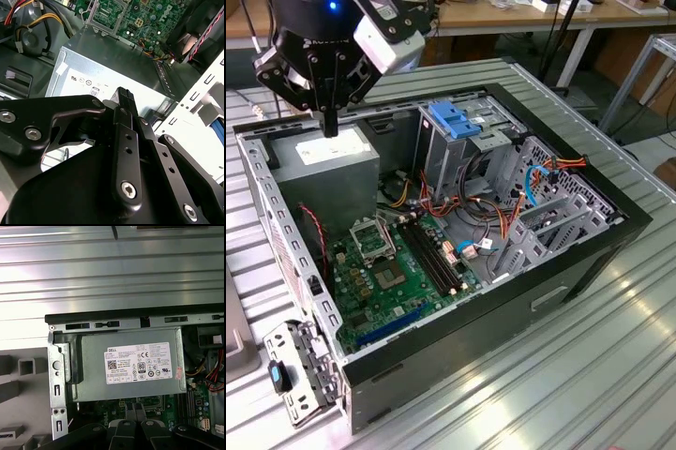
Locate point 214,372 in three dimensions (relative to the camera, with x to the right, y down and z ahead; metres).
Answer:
(0.177, 0.060, 0.305)

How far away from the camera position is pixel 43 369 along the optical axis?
0.363 metres

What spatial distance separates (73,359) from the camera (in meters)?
0.205

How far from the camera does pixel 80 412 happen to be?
29.2cm

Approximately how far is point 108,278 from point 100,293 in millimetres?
35

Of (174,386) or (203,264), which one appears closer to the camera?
(174,386)

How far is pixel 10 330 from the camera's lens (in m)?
0.384

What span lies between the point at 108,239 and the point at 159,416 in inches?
14.63

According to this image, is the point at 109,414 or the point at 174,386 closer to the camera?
the point at 174,386

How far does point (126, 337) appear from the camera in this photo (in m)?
0.215

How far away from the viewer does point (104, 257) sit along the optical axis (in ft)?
1.271

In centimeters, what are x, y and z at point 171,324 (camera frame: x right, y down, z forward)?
(6.8, -1.5, 20.7)

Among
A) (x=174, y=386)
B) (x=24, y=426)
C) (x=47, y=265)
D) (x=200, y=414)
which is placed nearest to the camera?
(x=174, y=386)

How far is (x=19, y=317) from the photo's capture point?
15.16 inches

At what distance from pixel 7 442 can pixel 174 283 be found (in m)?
0.455

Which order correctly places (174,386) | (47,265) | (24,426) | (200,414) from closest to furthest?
(174,386) < (200,414) < (24,426) < (47,265)

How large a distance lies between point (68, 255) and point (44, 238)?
0.206 ft

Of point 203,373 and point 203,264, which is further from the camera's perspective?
point 203,264

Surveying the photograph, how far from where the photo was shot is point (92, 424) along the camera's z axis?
109 mm

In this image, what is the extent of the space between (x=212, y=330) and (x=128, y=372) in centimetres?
11.4

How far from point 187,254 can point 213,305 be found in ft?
0.755

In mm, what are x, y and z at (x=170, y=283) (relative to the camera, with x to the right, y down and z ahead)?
(122, -115, 380)

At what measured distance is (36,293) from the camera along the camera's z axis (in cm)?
38.7
